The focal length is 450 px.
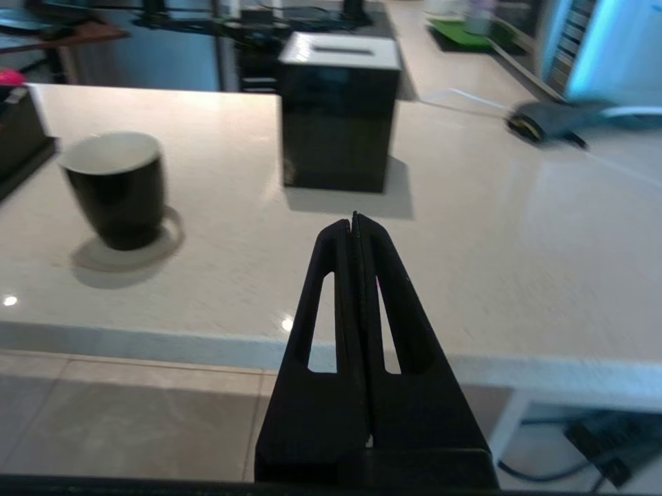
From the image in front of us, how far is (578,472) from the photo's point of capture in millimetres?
646

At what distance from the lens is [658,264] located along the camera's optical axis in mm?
434

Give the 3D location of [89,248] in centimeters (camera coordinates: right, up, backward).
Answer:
(-23.0, 0.0, -41.7)

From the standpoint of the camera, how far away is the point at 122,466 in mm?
1076

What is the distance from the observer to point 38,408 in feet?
3.86

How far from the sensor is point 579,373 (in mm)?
347

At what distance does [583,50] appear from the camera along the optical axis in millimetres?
649

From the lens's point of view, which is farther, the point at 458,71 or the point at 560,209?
the point at 458,71

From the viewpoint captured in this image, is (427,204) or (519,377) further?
(427,204)

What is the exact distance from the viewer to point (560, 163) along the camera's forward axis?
589mm

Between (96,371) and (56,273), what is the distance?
1.06 metres

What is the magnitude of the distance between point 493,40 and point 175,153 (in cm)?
76.3

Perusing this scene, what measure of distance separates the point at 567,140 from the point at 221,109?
0.51 metres

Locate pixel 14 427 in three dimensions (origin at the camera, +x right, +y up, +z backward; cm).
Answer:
(-83.4, -47.3, -113.5)

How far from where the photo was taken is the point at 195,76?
1.83m

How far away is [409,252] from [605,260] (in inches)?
7.45

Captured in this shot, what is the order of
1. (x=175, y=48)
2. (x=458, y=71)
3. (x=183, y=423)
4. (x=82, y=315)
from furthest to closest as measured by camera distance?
(x=175, y=48) > (x=183, y=423) > (x=458, y=71) > (x=82, y=315)

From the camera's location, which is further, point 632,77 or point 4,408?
point 4,408

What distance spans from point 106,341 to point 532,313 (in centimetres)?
34.8

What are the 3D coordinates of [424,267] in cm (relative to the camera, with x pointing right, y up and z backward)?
(8.6, -1.8, -41.3)

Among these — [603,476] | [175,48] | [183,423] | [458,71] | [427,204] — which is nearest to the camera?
[427,204]

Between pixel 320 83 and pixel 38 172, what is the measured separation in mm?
364

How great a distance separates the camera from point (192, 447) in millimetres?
1116
